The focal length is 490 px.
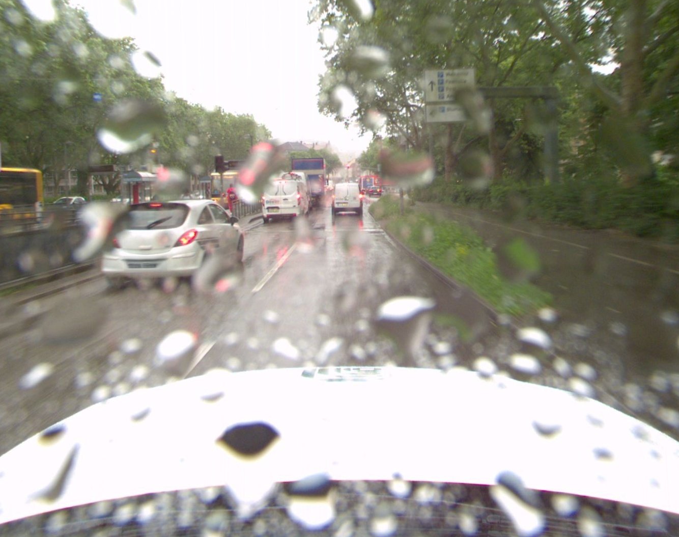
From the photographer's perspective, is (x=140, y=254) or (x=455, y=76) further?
(x=455, y=76)

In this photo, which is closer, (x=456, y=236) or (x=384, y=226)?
(x=456, y=236)

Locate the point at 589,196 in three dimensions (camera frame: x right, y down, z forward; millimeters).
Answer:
(6844, -1976, 13500)

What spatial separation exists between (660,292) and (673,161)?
16.8 feet

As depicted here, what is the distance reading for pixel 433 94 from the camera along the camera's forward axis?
54.9 ft

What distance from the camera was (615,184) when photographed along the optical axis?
42.6ft

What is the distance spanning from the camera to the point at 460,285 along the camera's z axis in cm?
766

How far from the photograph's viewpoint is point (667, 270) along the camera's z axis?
25.7 ft

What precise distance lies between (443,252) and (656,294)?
4.09 m

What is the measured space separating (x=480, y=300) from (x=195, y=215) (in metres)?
4.87

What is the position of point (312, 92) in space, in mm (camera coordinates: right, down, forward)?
(-2203, -13594, 37031)

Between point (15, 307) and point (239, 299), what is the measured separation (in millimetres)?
3178

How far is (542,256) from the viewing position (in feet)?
32.1

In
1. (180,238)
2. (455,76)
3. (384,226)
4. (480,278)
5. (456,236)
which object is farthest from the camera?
(384,226)

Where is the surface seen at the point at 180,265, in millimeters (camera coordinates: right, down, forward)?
(-2522, -74, 7861)

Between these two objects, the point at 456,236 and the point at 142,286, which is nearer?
the point at 142,286

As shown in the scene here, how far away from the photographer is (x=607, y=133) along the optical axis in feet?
35.0

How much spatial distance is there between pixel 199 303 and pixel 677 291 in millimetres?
6685

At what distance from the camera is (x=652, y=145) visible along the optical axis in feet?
31.3

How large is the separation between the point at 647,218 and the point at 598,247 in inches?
84.2

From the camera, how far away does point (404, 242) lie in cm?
1368

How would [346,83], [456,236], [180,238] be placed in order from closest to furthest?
[180,238], [456,236], [346,83]

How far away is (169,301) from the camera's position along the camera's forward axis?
7915 mm
